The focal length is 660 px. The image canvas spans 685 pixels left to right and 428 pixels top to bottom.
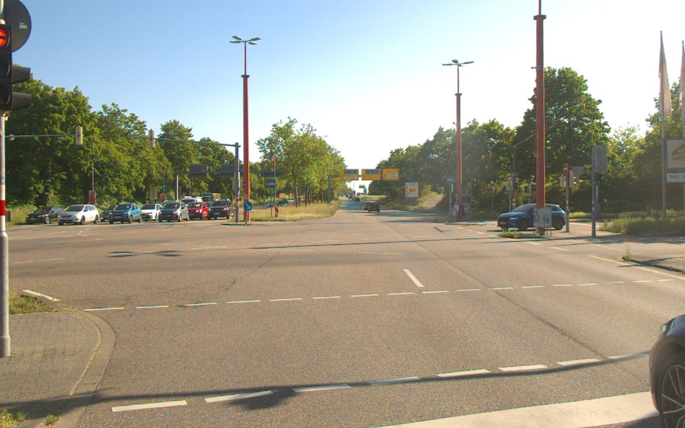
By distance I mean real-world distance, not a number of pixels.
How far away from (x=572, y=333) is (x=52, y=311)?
7099 mm

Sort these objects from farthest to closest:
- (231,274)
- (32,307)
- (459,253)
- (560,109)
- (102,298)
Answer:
(560,109)
(459,253)
(231,274)
(102,298)
(32,307)

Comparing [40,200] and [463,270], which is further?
[40,200]

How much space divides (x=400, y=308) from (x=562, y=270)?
6.82 meters

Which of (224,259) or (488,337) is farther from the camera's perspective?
(224,259)

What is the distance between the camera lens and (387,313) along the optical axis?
948cm

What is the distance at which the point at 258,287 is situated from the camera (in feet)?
39.6

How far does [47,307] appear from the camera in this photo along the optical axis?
9.63 meters

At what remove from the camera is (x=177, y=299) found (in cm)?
1074

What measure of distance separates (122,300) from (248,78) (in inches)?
1527

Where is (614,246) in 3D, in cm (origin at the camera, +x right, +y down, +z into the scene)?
(946, 109, 2296)

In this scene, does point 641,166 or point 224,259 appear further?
point 641,166

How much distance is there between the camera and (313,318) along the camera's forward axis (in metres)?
9.04

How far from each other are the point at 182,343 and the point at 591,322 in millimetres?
5246

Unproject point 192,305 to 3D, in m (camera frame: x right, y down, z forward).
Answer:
(-2.30, 1.34, 10.18)

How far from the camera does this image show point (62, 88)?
65667 millimetres

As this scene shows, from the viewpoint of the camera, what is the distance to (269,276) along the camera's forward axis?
13714 mm

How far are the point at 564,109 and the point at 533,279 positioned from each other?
2152 inches

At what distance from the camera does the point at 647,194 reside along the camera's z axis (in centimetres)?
6672

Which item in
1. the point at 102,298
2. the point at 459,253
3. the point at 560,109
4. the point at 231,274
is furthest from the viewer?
the point at 560,109

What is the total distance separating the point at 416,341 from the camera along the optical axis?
7.59 m

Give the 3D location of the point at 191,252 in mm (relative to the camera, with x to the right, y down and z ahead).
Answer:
(-4560, 1086, 19941)

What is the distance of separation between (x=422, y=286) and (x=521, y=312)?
303 centimetres
